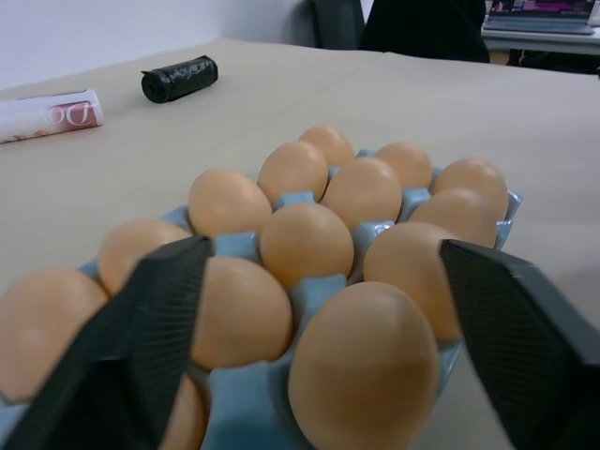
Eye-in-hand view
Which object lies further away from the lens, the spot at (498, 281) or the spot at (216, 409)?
the spot at (216, 409)
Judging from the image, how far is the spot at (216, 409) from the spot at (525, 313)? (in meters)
0.081 meters
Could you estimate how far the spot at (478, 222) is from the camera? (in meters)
0.154 meters
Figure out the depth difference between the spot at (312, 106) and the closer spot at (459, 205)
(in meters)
0.312 meters
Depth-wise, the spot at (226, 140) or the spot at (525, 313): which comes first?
the spot at (525, 313)
